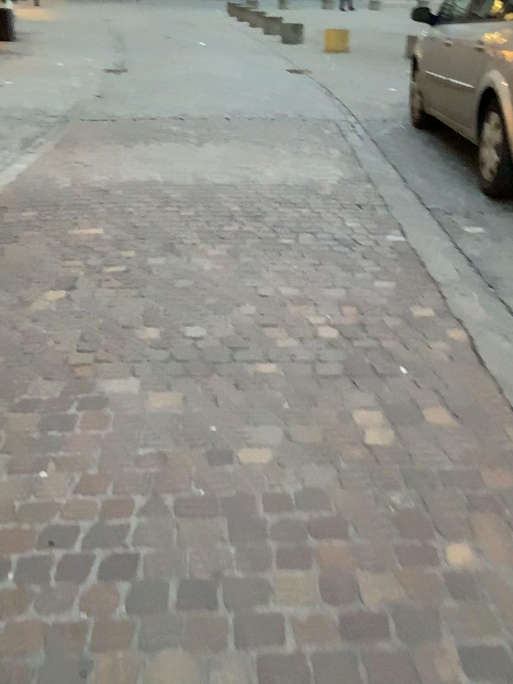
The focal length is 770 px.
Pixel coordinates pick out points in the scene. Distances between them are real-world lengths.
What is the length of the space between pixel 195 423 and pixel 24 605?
0.84 meters

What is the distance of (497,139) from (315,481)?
3.41 m

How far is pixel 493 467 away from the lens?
7.35 ft

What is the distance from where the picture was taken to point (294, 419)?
2462 mm

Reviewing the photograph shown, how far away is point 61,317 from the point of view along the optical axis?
3193 millimetres

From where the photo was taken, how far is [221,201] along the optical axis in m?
4.81

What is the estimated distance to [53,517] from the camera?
2004 mm

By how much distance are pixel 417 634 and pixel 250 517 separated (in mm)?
536

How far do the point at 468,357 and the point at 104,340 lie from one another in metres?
1.39

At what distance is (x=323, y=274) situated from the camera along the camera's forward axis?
144 inches

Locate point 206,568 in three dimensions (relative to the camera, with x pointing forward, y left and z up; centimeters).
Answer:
(183, 12, -53)

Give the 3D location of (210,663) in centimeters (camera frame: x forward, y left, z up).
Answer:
(157, 9, -65)

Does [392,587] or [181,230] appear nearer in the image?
[392,587]

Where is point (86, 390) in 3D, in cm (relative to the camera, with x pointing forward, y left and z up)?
(261, 57, -16)

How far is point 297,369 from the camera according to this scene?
9.12 ft

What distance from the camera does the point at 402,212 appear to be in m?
4.63

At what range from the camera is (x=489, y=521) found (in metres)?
2.01

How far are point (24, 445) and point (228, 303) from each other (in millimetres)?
1238

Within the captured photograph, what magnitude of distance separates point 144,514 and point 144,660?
48 centimetres
